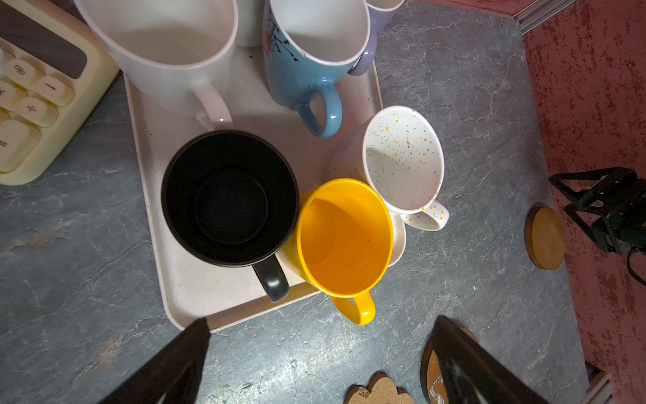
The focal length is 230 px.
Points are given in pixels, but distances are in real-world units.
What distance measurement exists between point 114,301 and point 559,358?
27.20 inches

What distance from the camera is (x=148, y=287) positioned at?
0.20m

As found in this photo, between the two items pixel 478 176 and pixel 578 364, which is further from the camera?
pixel 578 364

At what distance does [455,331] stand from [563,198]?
24.63 inches

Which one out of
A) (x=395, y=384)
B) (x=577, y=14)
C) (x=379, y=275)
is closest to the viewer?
(x=379, y=275)

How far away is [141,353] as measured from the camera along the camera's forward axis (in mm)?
197

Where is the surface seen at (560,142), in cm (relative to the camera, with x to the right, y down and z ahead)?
(51.8, -11.6, 49.2)

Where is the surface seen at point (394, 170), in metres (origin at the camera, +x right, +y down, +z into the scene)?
(0.087, -0.033, 0.271)

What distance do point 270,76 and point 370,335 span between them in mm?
293

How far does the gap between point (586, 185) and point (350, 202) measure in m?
0.43

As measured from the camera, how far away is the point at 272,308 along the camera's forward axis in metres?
0.23

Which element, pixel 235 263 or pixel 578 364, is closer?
pixel 235 263

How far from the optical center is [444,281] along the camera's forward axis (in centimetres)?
33.4

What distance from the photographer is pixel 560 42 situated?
469mm

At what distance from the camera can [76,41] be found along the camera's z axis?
0.18m

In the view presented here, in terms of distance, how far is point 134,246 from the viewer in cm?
20.1

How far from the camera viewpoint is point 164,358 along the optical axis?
7.2 cm
